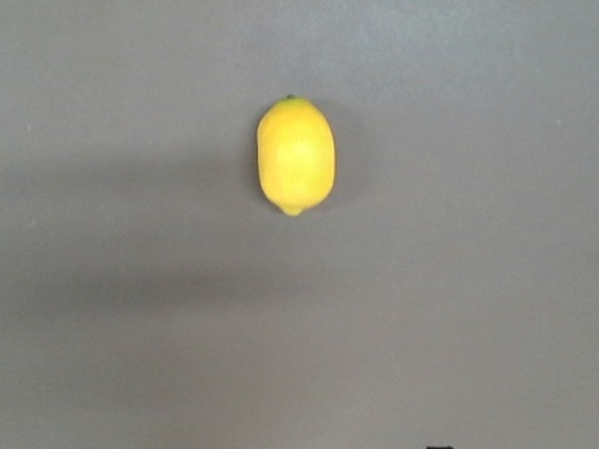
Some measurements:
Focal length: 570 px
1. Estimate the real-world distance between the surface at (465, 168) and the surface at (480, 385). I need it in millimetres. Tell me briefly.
Around 210 mm.
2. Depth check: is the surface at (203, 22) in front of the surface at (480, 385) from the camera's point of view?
Yes.
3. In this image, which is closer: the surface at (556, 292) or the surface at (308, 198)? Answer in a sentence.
It looks like the surface at (308, 198) is nearer.
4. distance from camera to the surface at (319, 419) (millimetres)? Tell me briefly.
Maybe 538 mm.
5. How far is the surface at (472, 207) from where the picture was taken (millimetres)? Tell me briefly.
Maybe 489 mm.
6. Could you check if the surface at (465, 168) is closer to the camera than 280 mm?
No.
